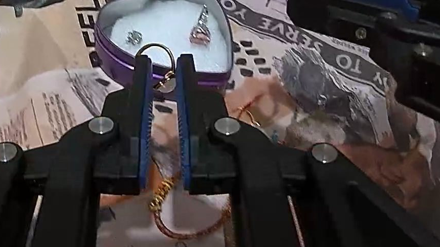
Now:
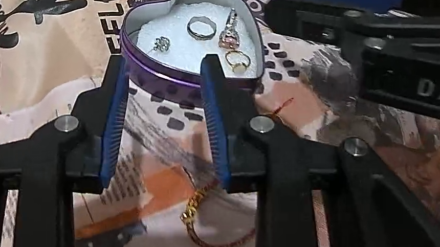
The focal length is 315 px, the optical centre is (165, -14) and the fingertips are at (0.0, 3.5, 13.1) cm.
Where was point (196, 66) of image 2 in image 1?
[166, 60]
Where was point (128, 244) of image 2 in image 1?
[98, 231]
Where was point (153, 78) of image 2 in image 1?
[125, 70]
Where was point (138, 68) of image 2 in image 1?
[111, 60]
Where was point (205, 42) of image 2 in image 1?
[177, 37]
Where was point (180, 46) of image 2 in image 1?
[152, 40]
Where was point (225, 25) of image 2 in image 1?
[197, 22]
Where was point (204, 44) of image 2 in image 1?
[176, 39]
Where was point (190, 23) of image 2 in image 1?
[162, 19]
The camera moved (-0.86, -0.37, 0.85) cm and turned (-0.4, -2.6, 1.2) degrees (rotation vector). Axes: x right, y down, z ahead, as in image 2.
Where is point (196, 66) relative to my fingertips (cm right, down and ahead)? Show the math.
In image 1: (166, 60)
Lens distortion: small
Corrected for the turn = (166, 60) rotated by (0.4, 2.6, -1.2) degrees = (182, 58)
Parallax in x = 182 - 196 = -14 px
Pixels from centre = 182 - 165 = 17 px
Depth = (focal length * move right - pixels from centre * move ahead) / parallax = (315 * (-0.86) - 17 * 0.85) / (-14) = (-270.9 - 14.45) / (-14) = -285.35 / (-14) = 20.4 cm
Right of the camera ~ 2.0 cm
Down from the camera ~ 5.4 cm
Offset = (right, down, depth) - fingertips = (2.0, 5.4, 20.4) - (0.0, 3.5, 13.1) = (2.0, 1.9, 7.3) cm
Between the fingers? no
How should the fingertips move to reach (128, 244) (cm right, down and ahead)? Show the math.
In image 1: (98, 231)
Lens distortion: too large to triangulate
Estimated depth ~ 12.2 cm
Right of the camera ~ -1.9 cm
Down from the camera ~ 13.5 cm
Offset = (right, down, depth) - fingertips = (-1.9, 13.5, 12.2) - (0.0, 3.5, 13.1) = (-1.9, 10.0, -0.9) cm
Between the fingers? no
